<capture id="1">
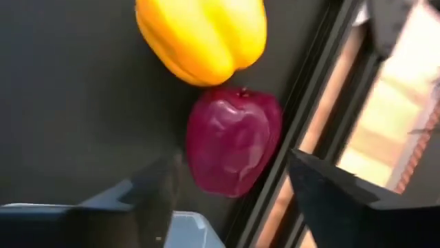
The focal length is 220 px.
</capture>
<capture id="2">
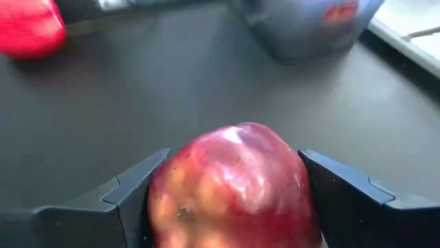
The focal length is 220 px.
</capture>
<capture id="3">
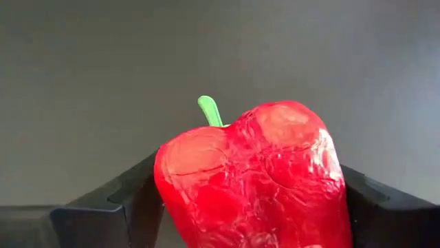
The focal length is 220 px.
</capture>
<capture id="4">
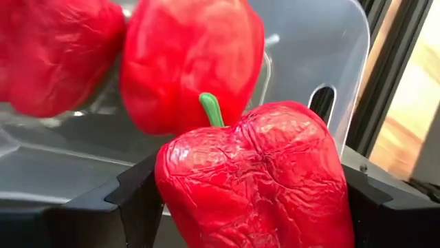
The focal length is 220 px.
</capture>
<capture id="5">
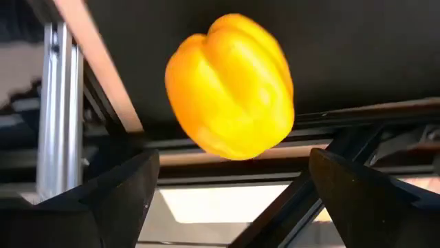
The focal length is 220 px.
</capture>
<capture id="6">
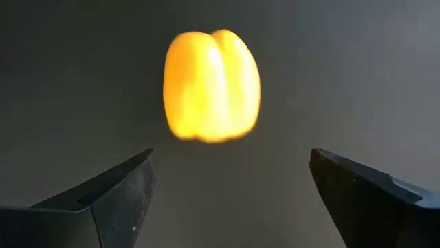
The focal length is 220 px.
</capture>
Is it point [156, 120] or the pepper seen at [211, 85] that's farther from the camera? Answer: point [156, 120]
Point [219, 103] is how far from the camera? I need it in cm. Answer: 14.0
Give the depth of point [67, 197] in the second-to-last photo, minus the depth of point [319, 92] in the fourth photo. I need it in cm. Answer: -14.3
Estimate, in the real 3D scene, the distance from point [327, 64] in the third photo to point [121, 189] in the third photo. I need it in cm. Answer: 16.5
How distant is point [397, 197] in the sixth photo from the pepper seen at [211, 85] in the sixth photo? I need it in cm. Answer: 10.2
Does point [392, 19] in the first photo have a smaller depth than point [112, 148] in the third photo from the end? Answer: no
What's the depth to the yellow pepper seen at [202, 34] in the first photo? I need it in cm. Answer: 12.7
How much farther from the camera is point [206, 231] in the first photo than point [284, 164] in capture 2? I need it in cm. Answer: 12.7
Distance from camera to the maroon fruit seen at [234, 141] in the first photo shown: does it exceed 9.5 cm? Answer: yes
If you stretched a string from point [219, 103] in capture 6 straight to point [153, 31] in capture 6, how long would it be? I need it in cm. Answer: 11.7
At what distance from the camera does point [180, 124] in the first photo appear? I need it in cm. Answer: 19.9
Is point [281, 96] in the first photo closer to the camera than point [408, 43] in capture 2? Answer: yes
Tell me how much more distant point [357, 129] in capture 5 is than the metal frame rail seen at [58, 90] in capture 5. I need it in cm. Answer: 3.5
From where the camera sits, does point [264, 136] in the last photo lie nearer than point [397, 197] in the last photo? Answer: no
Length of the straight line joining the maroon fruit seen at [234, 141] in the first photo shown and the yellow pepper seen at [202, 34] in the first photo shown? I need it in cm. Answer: 6.7
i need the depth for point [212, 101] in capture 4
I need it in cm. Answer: 10.0
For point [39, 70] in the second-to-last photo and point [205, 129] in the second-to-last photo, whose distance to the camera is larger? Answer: point [39, 70] in the second-to-last photo
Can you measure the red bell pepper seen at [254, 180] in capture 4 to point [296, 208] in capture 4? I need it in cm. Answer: 1.5
